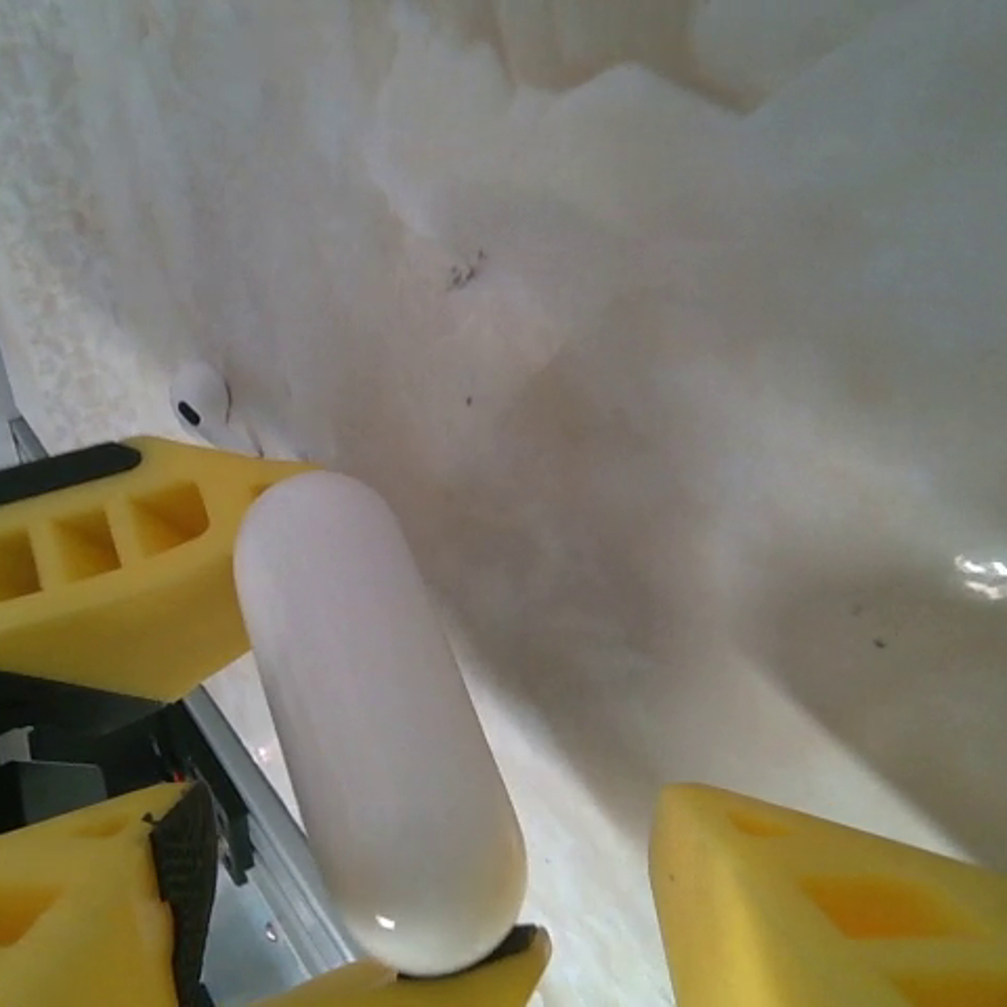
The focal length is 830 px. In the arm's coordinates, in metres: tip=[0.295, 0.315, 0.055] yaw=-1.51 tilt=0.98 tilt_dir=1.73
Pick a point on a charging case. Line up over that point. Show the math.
Charging case: pixel (376, 714)
Where the gripper would land: (431, 824)
Offset right in the image ≈ -0.005 m
Offset up in the image ≈ 0.014 m
Image right, in the arm's axes = (cos(yaw), sin(yaw)) = (cos(-1.51), sin(-1.51)) = (0.061, -0.998)
Image up, in the arm's axes = (-sin(yaw), cos(yaw)) = (0.998, 0.061)
Move = offset right * image right + offset up * image up = -0.005 * (0.061, -0.998) + 0.014 * (0.998, 0.061) = (0.014, 0.006) m
Target = tip + move = (0.295, 0.315) + (0.014, 0.006) = (0.309, 0.321) m
Length of the move = sqrt(0.014^2 + 0.006^2) = 0.015 m
Lined up before the move (within 0.02 m)? 0.015 < 0.02, so yes
